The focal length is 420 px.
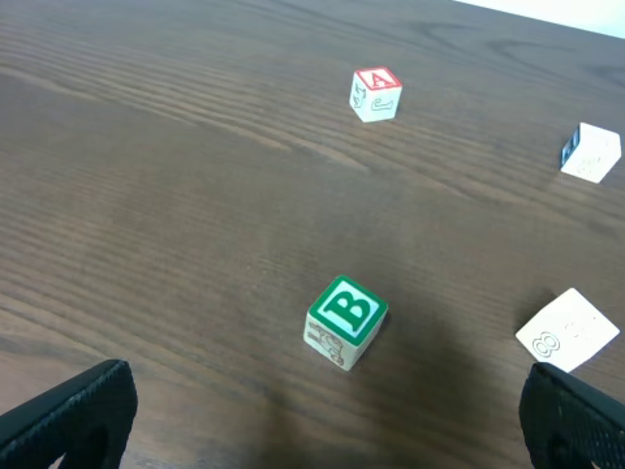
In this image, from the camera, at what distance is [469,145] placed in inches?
13.40

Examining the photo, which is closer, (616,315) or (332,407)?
(332,407)

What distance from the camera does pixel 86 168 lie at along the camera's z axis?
0.944 feet

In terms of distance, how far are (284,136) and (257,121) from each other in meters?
0.026

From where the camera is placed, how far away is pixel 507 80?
1.350 ft

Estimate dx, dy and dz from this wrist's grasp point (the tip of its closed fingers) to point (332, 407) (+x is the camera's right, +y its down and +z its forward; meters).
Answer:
(0.008, 0.050, 0.109)

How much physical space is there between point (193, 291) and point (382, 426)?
122mm

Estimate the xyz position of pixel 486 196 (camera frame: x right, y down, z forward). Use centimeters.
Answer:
(12.7, -2.8, 30.5)

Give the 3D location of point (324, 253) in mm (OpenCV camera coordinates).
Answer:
(8, 12, 260)

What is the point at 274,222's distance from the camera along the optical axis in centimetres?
27.3

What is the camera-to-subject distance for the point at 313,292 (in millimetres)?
243

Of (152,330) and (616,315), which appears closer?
(152,330)

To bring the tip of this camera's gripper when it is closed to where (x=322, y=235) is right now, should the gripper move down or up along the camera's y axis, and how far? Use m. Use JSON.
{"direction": "up", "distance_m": 0.033}

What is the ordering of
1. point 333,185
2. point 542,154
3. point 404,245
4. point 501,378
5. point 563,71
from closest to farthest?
point 501,378, point 404,245, point 333,185, point 542,154, point 563,71

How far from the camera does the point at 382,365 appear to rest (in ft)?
0.719

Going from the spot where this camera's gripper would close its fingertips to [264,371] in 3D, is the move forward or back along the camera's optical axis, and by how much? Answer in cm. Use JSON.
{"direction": "forward", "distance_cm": 11.7}

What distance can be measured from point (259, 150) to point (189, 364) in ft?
0.537

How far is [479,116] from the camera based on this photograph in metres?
0.367

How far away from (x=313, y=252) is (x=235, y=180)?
3.11 inches

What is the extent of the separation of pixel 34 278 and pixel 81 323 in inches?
1.66

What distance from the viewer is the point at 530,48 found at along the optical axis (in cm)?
45.8

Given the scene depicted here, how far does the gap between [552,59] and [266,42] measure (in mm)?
308

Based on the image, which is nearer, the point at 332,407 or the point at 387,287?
the point at 332,407

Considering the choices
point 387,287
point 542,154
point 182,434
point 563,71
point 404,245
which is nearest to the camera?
point 182,434

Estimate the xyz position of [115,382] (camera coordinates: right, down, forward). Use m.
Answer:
(-0.041, 0.031, 0.089)

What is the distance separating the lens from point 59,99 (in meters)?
0.330

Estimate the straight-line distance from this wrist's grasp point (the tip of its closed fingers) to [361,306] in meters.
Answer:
0.112
